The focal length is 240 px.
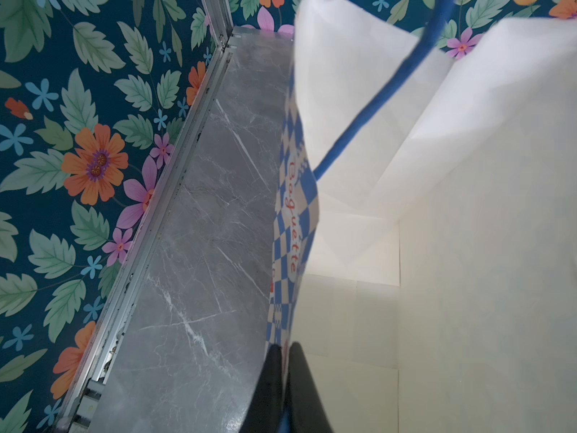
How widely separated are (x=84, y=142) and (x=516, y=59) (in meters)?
0.411

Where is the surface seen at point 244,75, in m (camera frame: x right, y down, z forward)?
(-0.086, -0.253, 0.467)

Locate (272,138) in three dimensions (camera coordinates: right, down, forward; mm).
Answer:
(-29, -125, 419)

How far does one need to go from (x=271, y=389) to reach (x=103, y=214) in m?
0.394

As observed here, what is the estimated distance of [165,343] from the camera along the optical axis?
0.326 meters

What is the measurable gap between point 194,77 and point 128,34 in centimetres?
15.9

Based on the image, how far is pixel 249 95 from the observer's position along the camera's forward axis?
1.480 feet

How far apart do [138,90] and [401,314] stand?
478 millimetres

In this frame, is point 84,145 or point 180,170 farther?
point 180,170

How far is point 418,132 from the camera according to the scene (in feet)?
0.507

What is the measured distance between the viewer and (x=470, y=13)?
1.333ft

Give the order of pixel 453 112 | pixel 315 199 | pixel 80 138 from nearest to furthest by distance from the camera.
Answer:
1. pixel 315 199
2. pixel 453 112
3. pixel 80 138

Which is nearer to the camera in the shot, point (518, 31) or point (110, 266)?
point (518, 31)

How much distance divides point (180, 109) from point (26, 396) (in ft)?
1.496

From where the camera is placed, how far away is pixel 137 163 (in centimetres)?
39.3

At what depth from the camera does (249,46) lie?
0.486m

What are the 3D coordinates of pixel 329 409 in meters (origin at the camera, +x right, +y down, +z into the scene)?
(0.051, 0.222, 0.296)

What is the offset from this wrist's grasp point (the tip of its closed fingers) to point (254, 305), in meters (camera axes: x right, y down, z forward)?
(-0.047, 0.064, 0.242)

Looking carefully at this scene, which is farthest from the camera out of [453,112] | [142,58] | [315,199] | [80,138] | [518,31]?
[142,58]

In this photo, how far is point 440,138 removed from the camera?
152 mm

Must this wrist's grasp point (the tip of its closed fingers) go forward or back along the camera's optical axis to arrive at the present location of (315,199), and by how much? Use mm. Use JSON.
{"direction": "back", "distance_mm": 18}

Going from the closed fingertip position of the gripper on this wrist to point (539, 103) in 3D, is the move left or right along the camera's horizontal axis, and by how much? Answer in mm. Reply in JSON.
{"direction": "right", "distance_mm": 115}

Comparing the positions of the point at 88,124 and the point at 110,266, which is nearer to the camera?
the point at 88,124

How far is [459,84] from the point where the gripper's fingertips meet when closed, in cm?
14.3

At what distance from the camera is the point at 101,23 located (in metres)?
0.298

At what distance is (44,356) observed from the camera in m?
0.311

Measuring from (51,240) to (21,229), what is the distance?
0.034 meters
